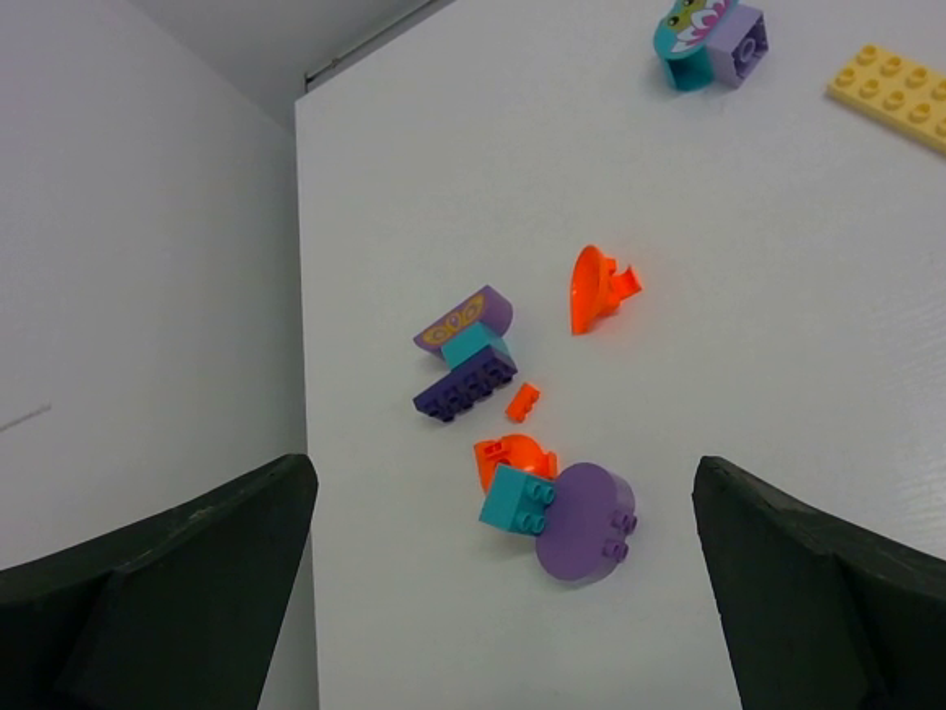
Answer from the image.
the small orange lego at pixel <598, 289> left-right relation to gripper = right
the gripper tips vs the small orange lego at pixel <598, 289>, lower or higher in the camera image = lower
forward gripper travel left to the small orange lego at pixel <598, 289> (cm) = 21.9
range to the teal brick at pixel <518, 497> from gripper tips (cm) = 17.7
